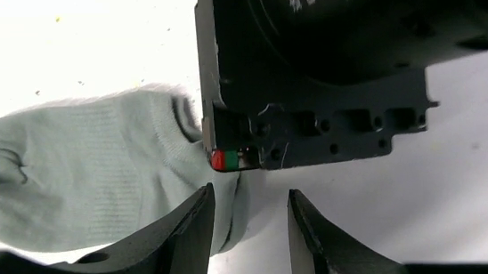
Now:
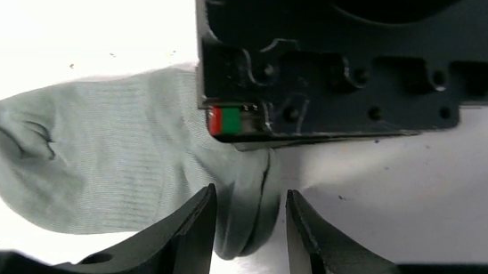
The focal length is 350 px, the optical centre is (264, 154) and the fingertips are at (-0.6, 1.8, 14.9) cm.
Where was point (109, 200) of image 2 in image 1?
[90, 216]
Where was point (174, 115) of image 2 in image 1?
[149, 132]
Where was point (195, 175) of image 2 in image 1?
[172, 185]
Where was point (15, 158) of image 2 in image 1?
out of view
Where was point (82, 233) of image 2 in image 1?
[67, 249]
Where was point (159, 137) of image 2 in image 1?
[136, 153]
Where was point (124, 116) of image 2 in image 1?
[99, 136]
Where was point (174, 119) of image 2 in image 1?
[149, 136]
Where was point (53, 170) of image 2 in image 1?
[28, 193]
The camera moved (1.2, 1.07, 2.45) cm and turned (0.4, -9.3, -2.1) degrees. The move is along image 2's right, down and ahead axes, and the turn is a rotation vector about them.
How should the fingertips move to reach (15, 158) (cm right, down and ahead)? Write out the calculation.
Same point in image 1: out of view, so can't triangulate
Depth by eye ≈ 17.4 cm
Right of the camera ≈ -12.6 cm
Down from the camera ≈ 0.2 cm
From the fingertips = (right, down, depth) − fingertips = (-12.6, 0.2, 17.4) − (-0.6, 1.8, 14.9) = (-12.0, -1.6, 2.5) cm
Between the fingers? no
